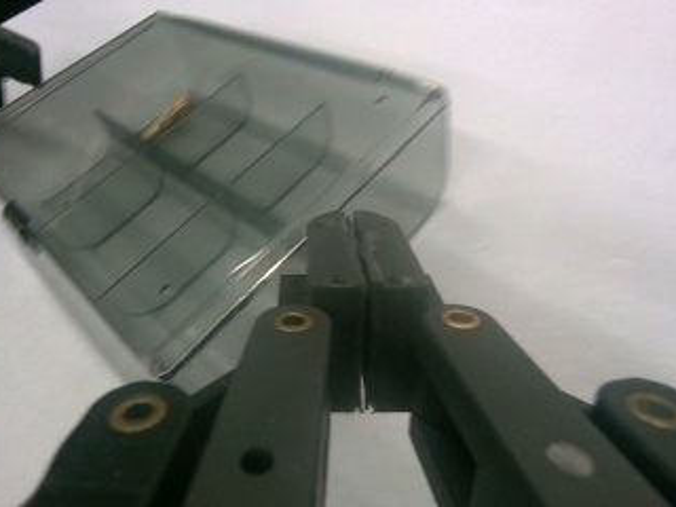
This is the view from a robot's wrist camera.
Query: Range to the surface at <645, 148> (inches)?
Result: 7.1in
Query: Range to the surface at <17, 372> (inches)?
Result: 7.0in
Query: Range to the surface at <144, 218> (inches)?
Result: 8.4in
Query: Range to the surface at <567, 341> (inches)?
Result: 5.6in
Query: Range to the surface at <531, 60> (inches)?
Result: 8.9in
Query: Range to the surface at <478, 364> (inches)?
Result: 2.5in
